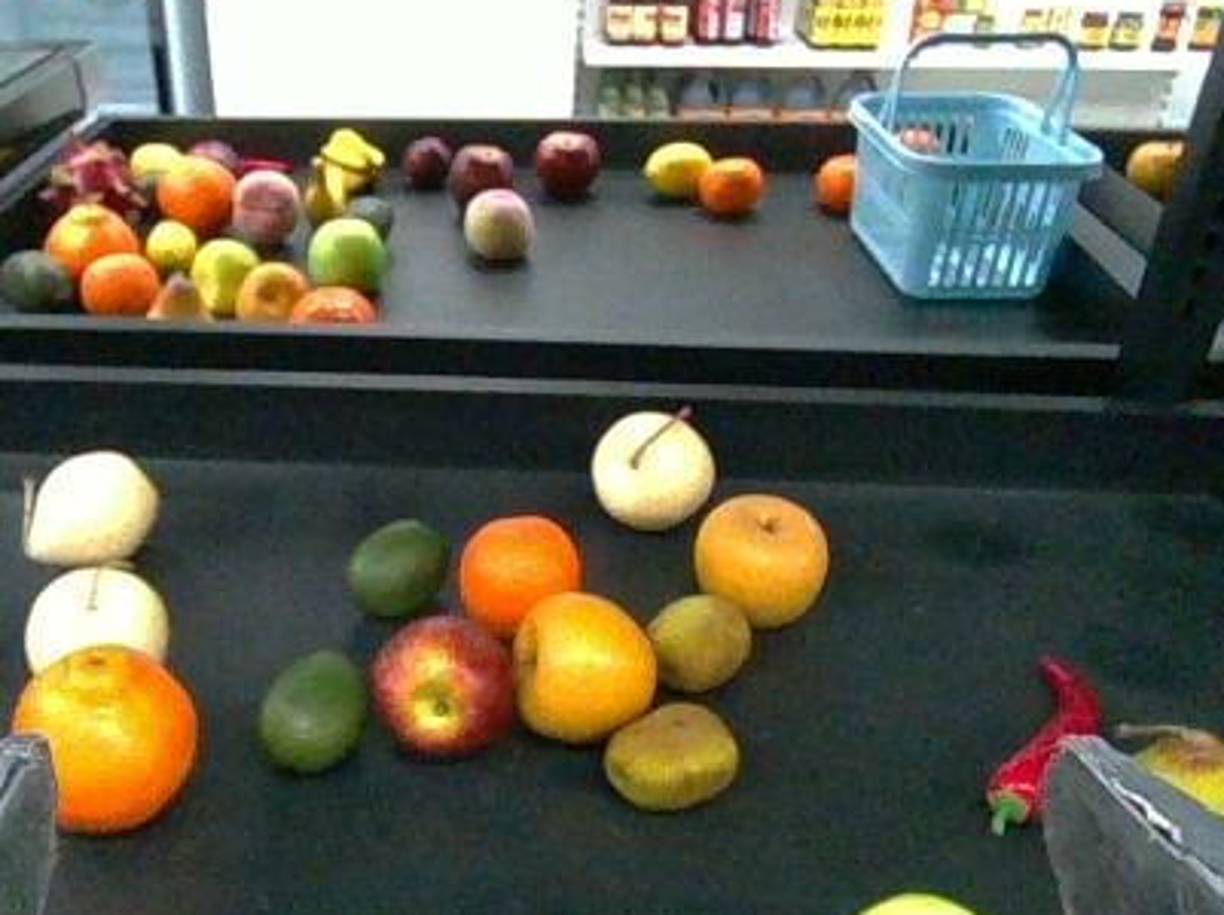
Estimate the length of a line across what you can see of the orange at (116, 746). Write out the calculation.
Actual size ≈ 9.4 cm
Edges: (75, 655), (150, 819)
Apparent size = √((150 - 75)² + (819 - 655)²) = 180 px
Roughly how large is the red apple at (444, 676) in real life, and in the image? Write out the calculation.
Actual size ≈ 8.1 cm
Edges: (444, 617), (444, 757)
Apparent size = 757 - 617 = 140 px
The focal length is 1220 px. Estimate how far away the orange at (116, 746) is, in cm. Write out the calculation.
Distance from the camera = focal length × actual size / apparent size = 1220 × 9.4 / 180 = 63.7 cm
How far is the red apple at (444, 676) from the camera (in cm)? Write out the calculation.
Distance from the camera = focal length × actual size / apparent size = 1220 × 8.1 / 140 = 70.6 cm
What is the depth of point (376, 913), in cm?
60.9
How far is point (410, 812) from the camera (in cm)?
66.4
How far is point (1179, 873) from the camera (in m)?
0.083
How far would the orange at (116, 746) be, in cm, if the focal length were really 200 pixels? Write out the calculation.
Distance from the camera = focal length × actual size / apparent size = 200 × 9.4 / 180 = 10.4 cm
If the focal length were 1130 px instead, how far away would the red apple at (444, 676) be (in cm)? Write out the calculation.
Distance from the camera = focal length × actual size / apparent size = 1130 × 8.1 / 140 = 65.4 cm
